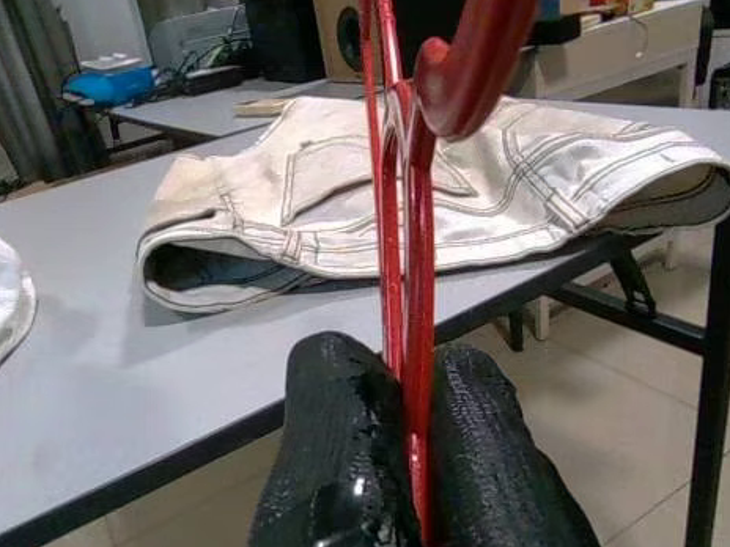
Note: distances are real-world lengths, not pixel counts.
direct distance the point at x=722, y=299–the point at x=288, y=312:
48 cm
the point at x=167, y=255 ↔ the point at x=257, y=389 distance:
14 cm
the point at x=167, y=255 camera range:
42 cm
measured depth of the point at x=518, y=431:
7 cm
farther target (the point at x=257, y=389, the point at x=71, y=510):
The point at x=257, y=389
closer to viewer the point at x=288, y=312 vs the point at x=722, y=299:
The point at x=288, y=312
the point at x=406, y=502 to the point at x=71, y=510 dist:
26 cm
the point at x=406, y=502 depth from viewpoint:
6 cm
